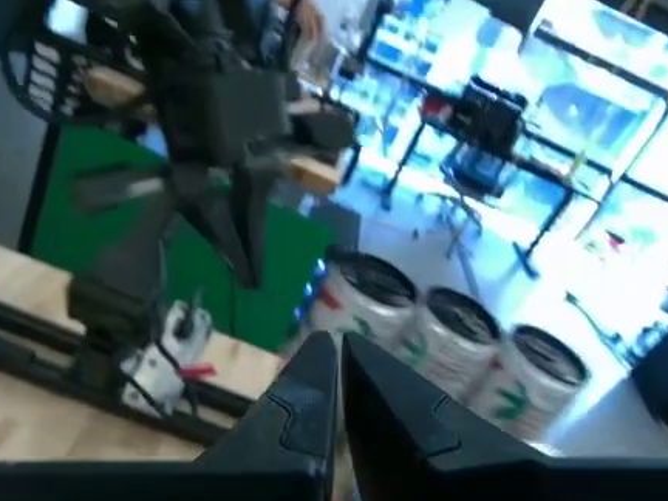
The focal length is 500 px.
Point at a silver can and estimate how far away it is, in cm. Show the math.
Position in the image: (446, 347)
Edge pixels: (416, 317), (490, 366)
Size in the image = sqrt((490 - 416)^2 + (366 - 317)^2) = 89 px
True size: about 5.5 cm
Distance from the camera = focal length * true size / size in the image = 500 * 5.5 / 89 = 30.9 cm
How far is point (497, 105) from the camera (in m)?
3.511
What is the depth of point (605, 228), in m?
3.993
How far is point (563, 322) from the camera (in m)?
3.484
